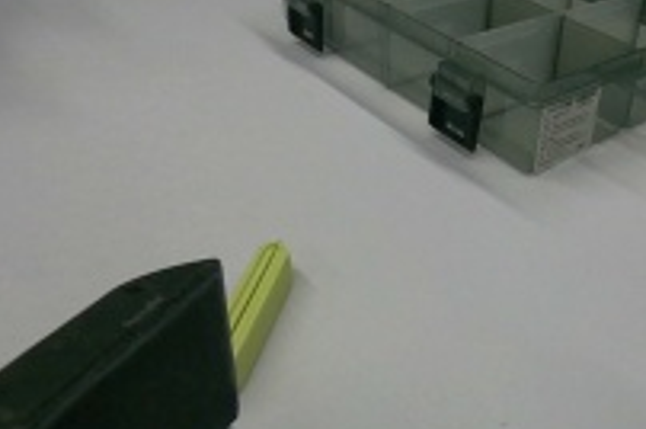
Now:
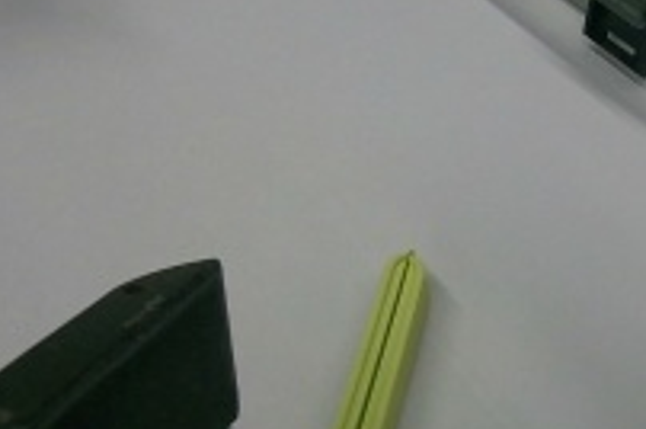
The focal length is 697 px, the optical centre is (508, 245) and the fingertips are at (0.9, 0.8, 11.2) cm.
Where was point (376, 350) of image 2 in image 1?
[243, 303]
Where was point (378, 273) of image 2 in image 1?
[249, 259]
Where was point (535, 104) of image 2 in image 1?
[388, 168]
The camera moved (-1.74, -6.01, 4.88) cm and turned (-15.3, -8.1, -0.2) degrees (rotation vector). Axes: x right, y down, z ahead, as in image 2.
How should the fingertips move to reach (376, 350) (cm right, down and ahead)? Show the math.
Same point in image 1: (243, 303)
Lens distortion: small
Without the rotation = (243, 303) rotated by (15.3, 8.1, 0.2) degrees = (349, 116)
Shift in y = 116 - 350 = -234 px
Pixels from centre = 116 - 245 = -129 px
Depth = (focal length * move down - pixels from centre * move ahead) / shift = (697 * (-6.01) - (-129) * 4.88) / (-234) = (-4188.97 - (-629.52)) / (-234) = -3559.45 / (-234) = 15.2 cm
Right of the camera = (x - centre x) * depth / focal length = (376 - 508) * 15.2 / 697 = -2.9 cm
Down from the camera = (y - centre y) * depth / focal length = (350 - 245) * 15.2 / 697 = 2.3 cm
Offset = (right, down, depth) - fingertips = (-2.9, 2.3, 15.2) - (0.9, 0.8, 11.2) = (-3.8, 1.5, 4.0) cm
Between the fingers? no
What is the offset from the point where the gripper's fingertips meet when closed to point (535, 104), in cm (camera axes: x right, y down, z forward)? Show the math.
Same point in image 1: (388, 168)
Lens distortion: small
Without the rotation = (388, 168) rotated by (15.3, 8.1, 0.2) degrees = (484, -29)
Shift in y = -29 - 104 = -133 px
Pixels from centre = -29 - 245 = -274 px
Depth = (focal length * move down - pixels from centre * move ahead) / shift = (697 * (-6.01) - (-274) * 4.88) / (-133) = (-4188.97 - (-1337.12)) / (-133) = -2851.85 / (-133) = 21.4 cm
Right of the camera = (x - centre x) * depth / focal length = (535 - 508) * 21.4 / 697 = 0.8 cm
Down from the camera = (y - centre y) * depth / focal length = (104 - 245) * 21.4 / 697 = -4.3 cm
Offset = (right, down, depth) - fingertips = (0.8, -4.3, 21.4) - (0.9, 0.8, 11.2) = (-0.1, -5.1, 10.2) cm
Between the fingers? no
